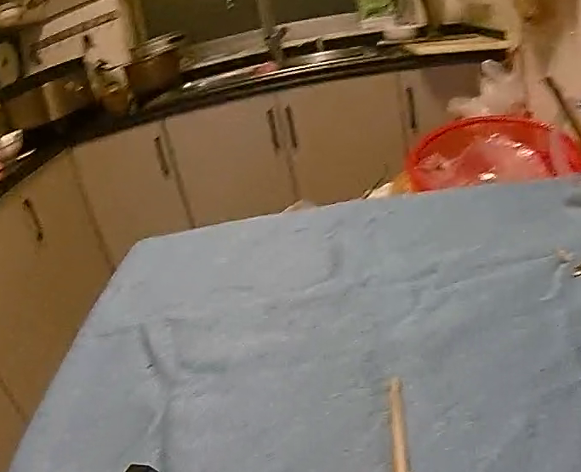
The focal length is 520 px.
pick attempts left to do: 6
Estimate how far from the lens the surface at 118,320 is. Give it in m. Answer in a sentence. The surface at 118,320 sits about 0.526 m away.
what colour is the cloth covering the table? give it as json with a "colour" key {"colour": "blue"}
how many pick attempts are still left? there are 6 pick attempts left.
How far is the table at 250,319 from me, looking through this camera? Give it in m. Tell me briefly. 0.477 m or so.
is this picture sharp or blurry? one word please blurry
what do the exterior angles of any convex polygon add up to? 360 degrees
Measure the straight-line distance from the surface at 498,36 to the table at 250,319. Give it in m. Answer in a sentence. I get 1.379 m.
What depth would a depth sensor at the camera report for the surface at 276,200? Give it in m. Tell me briefly. Estimated at 1.677 m.
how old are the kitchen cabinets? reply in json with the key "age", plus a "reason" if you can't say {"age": null, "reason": "can't tell from a photo"}
